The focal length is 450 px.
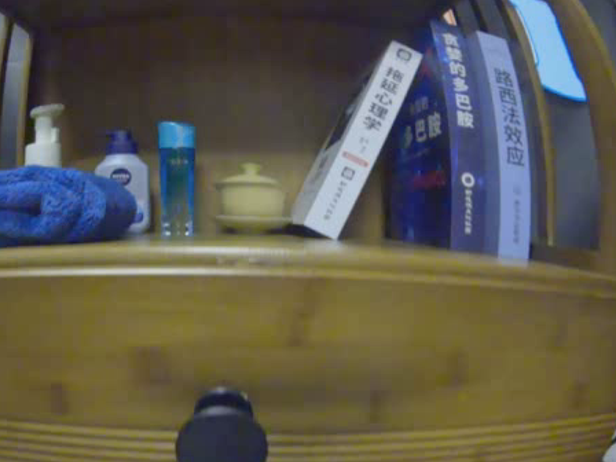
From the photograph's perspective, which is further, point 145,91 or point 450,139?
point 145,91

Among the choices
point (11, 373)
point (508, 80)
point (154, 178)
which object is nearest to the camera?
point (11, 373)

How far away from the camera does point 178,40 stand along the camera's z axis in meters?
0.559

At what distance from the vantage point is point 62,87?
530 millimetres

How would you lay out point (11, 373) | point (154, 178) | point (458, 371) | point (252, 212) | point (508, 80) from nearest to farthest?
point (11, 373) → point (458, 371) → point (508, 80) → point (252, 212) → point (154, 178)

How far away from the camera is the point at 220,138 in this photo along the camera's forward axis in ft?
1.848

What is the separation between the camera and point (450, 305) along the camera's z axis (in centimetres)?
22.0

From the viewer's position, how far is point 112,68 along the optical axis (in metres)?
0.543

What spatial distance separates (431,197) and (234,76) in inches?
12.47

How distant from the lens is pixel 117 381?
191 mm

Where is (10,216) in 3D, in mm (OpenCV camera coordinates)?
(-184, -22, 243)

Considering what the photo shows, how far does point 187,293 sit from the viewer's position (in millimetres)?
197

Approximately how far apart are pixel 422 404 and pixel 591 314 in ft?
0.444

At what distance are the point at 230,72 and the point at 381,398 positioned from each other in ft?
1.677

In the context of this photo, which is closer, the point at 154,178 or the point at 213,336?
the point at 213,336

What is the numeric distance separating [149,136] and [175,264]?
0.405 m

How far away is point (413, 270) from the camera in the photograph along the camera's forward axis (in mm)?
222

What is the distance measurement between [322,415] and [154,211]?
1.246ft

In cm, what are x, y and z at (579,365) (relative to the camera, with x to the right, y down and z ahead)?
(18.2, 8.0, 24.3)

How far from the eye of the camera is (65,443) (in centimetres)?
18.6

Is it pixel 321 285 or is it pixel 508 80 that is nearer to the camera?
pixel 321 285

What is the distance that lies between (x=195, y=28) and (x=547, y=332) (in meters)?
0.581

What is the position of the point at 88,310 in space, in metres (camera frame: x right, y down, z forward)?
(-0.102, 0.039, 0.189)
